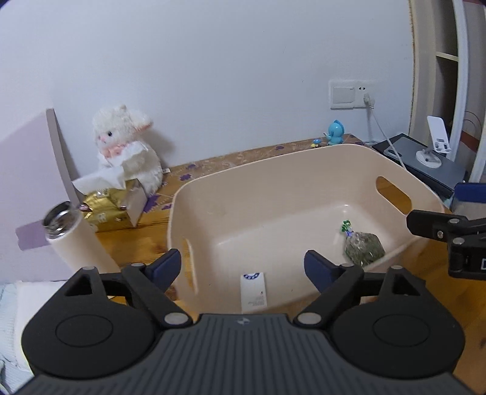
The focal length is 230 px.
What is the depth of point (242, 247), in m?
0.35
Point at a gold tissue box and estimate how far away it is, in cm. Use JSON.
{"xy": [112, 203], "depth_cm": 41.1}
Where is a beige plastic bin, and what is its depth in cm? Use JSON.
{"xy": [273, 170], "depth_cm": 32.5}
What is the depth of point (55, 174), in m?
0.46
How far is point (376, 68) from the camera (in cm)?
54.7
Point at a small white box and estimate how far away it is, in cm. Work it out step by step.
Location: (252, 291)
Opposite edges: (240, 293), (266, 291)
Apparent span = sqrt((266 - 240)^2 + (293 - 291)^2) = 26 px
Actual span ≈ 3.3 cm
Distance from the camera = focal length * actual span / apparent span = 230 * 3.3 / 26 = 29.2 cm
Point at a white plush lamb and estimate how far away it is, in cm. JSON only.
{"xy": [127, 142], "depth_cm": 45.4}
